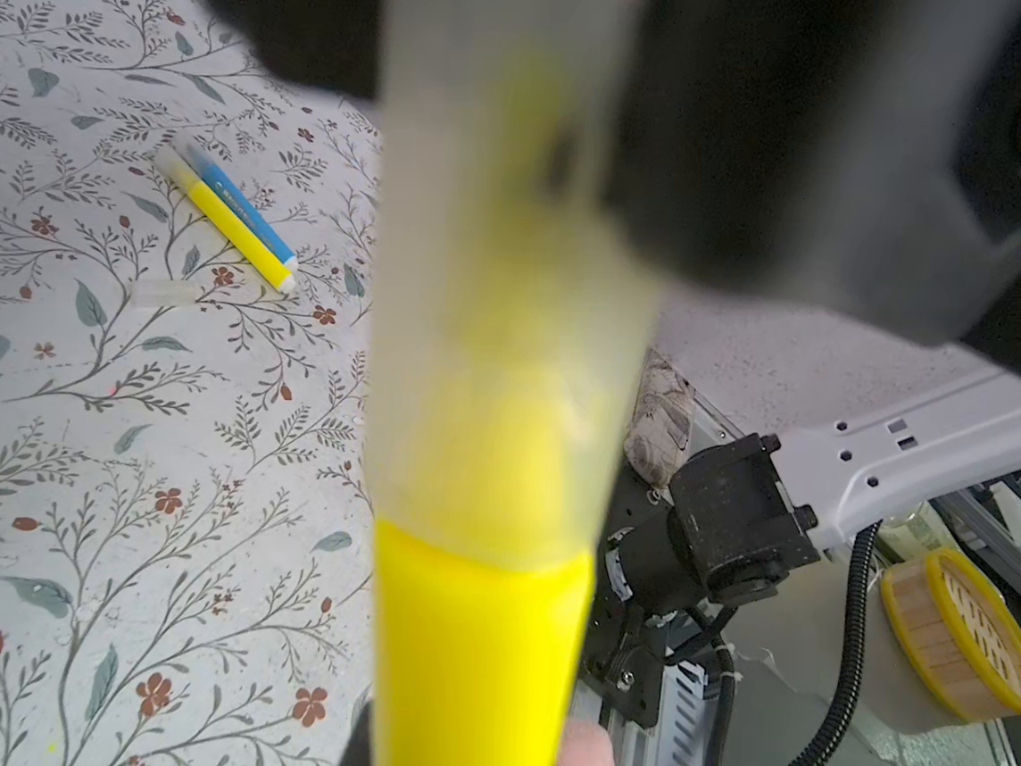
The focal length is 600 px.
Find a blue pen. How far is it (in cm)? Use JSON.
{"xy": [243, 203], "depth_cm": 42.0}
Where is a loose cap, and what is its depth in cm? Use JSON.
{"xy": [162, 294], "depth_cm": 36.5}
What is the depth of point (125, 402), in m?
0.32
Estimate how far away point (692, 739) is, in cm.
41.1
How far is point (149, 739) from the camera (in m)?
0.25
